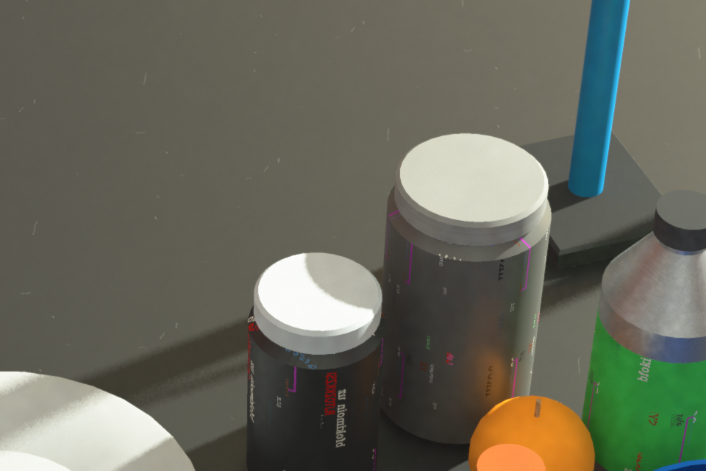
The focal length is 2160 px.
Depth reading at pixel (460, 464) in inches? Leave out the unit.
43.3

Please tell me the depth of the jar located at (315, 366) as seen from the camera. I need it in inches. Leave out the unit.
39.6

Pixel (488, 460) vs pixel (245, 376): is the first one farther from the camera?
no

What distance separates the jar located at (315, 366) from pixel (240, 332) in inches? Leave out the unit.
6.8

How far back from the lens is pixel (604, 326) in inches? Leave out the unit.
41.0

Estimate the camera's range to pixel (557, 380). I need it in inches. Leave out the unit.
45.4

